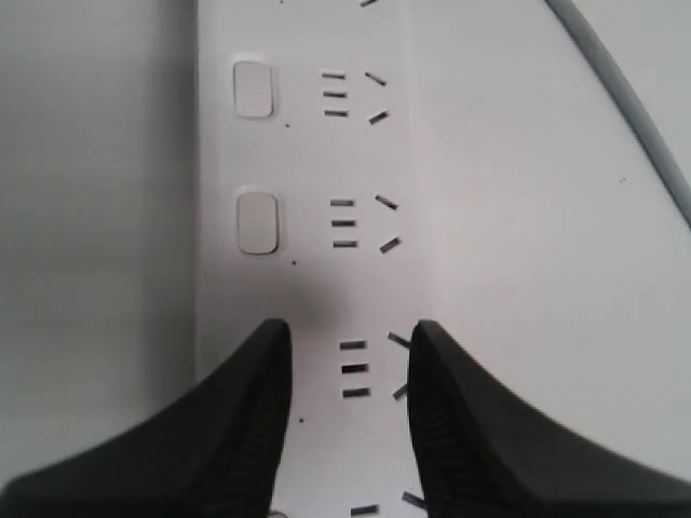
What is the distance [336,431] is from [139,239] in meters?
0.085

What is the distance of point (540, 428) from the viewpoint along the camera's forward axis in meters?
0.073

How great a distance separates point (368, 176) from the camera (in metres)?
0.165

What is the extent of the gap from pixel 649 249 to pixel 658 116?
6.5 centimetres

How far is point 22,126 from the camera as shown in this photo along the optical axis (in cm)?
16.8

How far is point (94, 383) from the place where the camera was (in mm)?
158

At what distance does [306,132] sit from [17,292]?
0.097 metres

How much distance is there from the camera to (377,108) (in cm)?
17.1

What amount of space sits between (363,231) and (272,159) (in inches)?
1.36

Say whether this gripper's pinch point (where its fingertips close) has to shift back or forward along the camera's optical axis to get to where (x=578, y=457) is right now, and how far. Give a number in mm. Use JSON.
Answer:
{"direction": "back", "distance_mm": 55}

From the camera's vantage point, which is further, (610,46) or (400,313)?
(610,46)

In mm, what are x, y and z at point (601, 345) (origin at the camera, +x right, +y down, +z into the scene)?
(100, 42, 209)

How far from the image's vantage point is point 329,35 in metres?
0.171

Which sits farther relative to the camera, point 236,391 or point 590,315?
point 590,315

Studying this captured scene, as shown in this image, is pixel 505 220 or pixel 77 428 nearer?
pixel 77 428

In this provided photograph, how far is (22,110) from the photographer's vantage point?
0.554 feet

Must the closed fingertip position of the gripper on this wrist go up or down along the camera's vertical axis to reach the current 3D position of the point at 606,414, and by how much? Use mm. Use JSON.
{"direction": "down", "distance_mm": 33}

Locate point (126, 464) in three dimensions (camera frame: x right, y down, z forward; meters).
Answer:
(-0.024, 0.026, 0.060)

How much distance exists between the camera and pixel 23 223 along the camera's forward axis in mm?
162

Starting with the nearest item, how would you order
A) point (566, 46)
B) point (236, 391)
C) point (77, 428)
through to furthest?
point (236, 391), point (77, 428), point (566, 46)

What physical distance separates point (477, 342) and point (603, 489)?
141 mm

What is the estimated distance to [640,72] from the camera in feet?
0.811

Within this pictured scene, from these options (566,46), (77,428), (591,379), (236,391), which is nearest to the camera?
(236,391)

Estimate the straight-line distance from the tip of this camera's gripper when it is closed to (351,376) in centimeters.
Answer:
3.0

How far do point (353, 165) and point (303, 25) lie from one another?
0.048 meters

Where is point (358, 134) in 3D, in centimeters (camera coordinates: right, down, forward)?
(0.4, -3.2, 16.7)

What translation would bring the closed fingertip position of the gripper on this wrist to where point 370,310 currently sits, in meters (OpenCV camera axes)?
(0.006, -0.012, 0.036)
